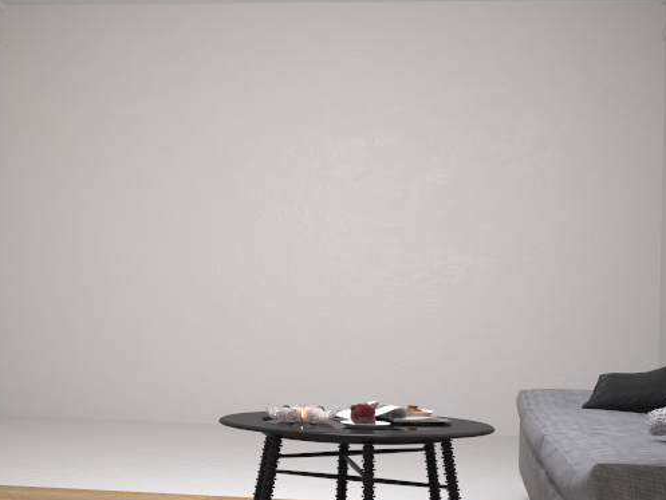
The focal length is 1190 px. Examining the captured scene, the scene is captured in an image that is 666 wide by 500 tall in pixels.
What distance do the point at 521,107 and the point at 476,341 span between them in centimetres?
175

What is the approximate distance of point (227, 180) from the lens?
9.05 m

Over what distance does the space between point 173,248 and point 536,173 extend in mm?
2784

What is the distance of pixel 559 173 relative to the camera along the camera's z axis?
28.9 feet

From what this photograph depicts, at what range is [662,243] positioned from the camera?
28.3 feet

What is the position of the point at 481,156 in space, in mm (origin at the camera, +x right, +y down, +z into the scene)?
(1099, -693, 8866)

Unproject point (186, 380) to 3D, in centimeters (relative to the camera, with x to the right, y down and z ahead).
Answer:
(-111, 99, 899)

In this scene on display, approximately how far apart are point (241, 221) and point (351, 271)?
92 centimetres

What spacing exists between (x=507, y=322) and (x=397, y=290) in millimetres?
840

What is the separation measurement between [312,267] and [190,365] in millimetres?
1192

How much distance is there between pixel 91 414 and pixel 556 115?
4.17m

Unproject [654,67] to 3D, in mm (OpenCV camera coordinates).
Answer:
(2337, -1324, 8778)

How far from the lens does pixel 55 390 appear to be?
9085 mm

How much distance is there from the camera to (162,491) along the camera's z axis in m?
5.36

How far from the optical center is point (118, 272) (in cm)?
909

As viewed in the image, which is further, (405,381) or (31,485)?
(405,381)

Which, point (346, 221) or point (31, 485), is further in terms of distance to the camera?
point (346, 221)

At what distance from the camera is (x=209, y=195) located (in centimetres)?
906

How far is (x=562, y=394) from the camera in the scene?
5.34 metres

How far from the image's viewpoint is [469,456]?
724 cm

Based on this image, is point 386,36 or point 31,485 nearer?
point 31,485
